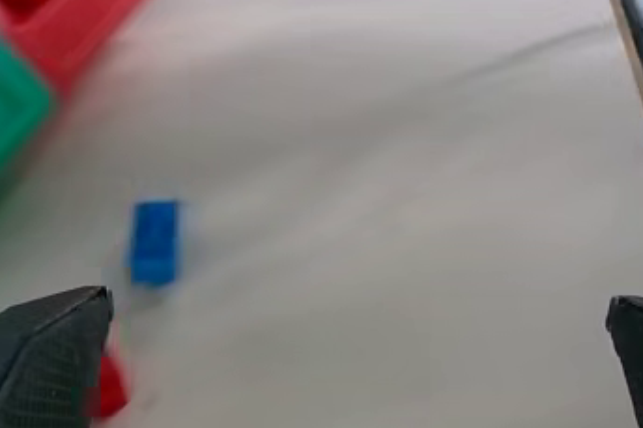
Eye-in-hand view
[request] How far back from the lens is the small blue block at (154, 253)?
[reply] The small blue block at (154, 253) sits about 23.8 centimetres away.
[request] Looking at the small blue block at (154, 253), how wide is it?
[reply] 1.5 centimetres
